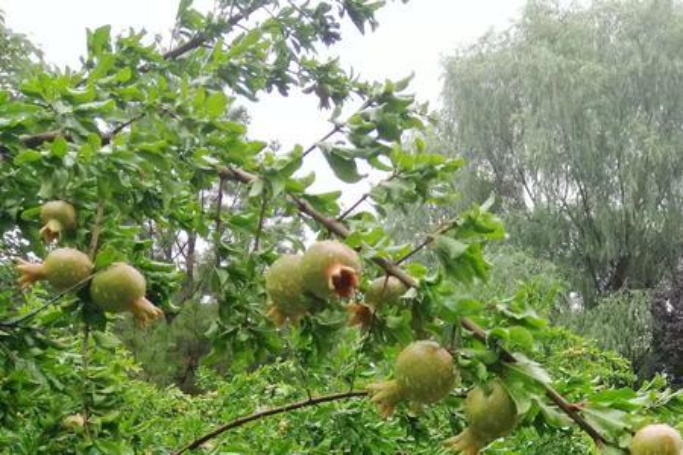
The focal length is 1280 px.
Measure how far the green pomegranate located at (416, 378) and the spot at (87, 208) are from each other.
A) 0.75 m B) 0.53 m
B
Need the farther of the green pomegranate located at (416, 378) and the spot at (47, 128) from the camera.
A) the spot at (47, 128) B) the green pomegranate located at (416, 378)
A
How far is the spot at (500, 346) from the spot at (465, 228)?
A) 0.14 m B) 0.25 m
A
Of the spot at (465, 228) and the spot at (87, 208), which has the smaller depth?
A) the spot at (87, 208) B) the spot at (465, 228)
B
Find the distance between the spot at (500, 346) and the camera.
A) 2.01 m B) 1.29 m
B
